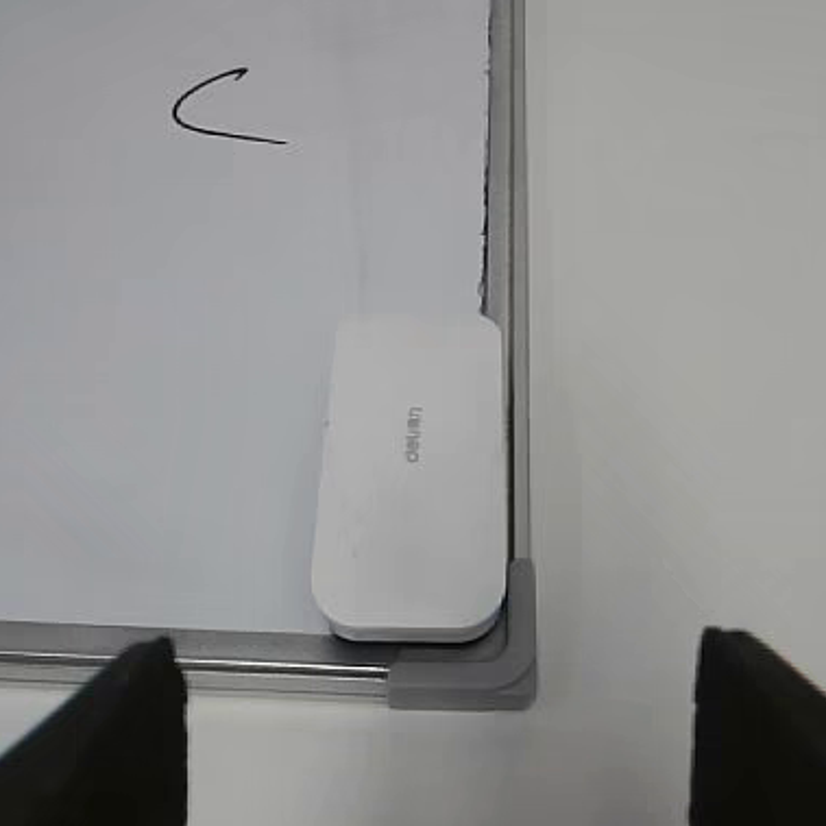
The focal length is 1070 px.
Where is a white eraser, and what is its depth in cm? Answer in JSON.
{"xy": [410, 550], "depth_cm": 32.9}
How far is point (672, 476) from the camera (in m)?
0.388
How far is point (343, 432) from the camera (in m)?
0.357
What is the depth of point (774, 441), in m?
0.397
